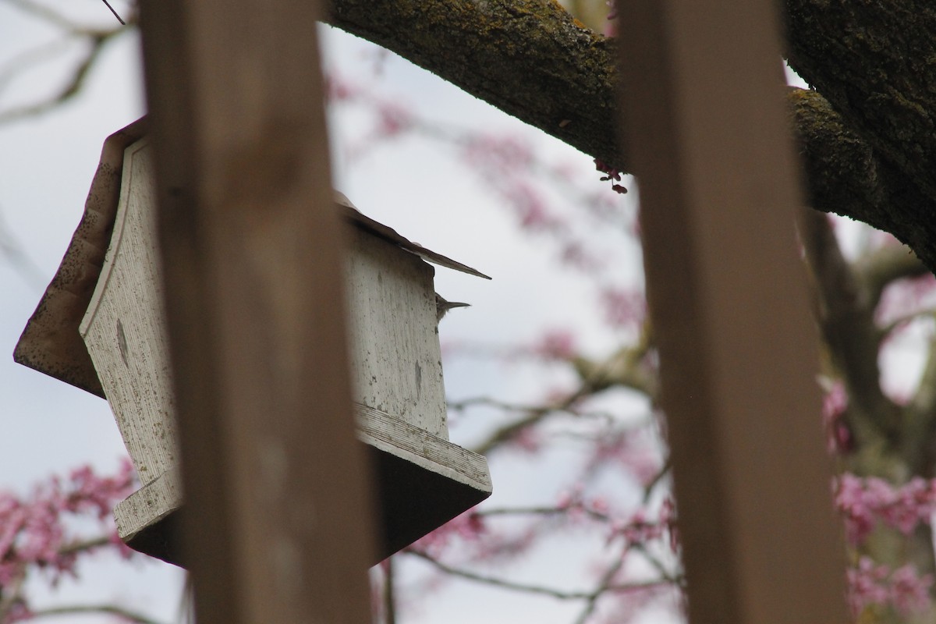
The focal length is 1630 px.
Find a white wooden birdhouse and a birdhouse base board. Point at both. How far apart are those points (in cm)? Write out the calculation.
White wooden birdhouse: pixel (134, 358), depth ≈ 85.8 cm
Birdhouse base board: pixel (398, 480), depth ≈ 83.5 cm
Difference across the image ≈ 15.3 cm
Depth difference = 85.8 - 83.5 = 2.3 cm
Total distance = √(difference across the image² + depth difference²) = √(15.3² + 2.3²) = 15.5 cm
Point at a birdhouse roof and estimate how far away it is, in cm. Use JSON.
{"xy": [88, 263], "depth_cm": 88.5}
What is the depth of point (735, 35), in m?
0.600
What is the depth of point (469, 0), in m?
0.866
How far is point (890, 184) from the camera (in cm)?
86.9
